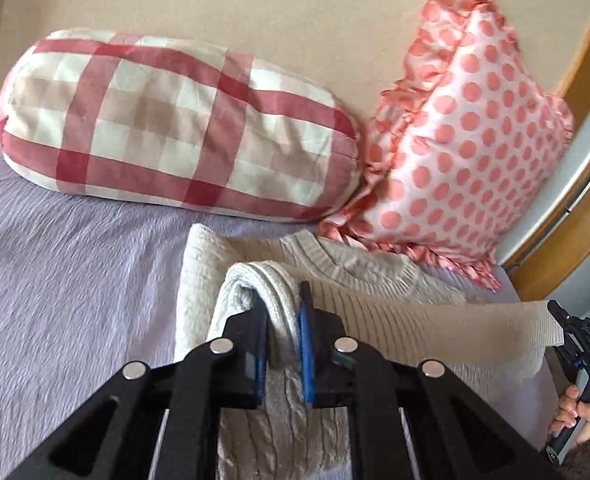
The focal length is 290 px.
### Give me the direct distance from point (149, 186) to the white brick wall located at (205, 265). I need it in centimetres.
White brick wall not visible.

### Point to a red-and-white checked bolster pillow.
(174, 122)

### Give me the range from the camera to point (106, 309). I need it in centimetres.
18.4 cm.

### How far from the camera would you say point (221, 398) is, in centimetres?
6.6 cm.

